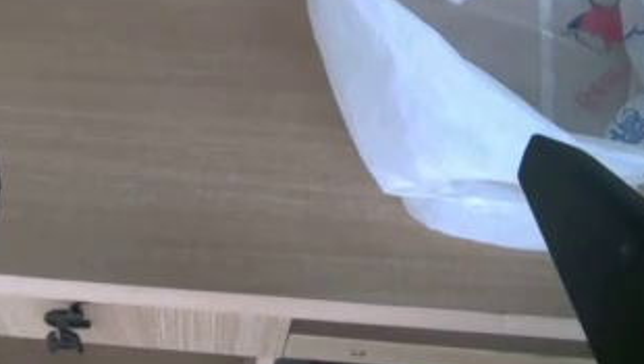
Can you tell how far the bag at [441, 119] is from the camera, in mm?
approximately 369 mm
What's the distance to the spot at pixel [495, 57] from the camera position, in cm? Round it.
approximately 54 cm
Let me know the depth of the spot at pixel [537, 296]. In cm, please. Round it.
approximately 44 cm
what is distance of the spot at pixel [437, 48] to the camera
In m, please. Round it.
approximately 0.35 m
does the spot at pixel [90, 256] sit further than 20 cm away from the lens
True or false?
true
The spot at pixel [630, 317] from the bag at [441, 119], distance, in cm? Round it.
approximately 27 cm
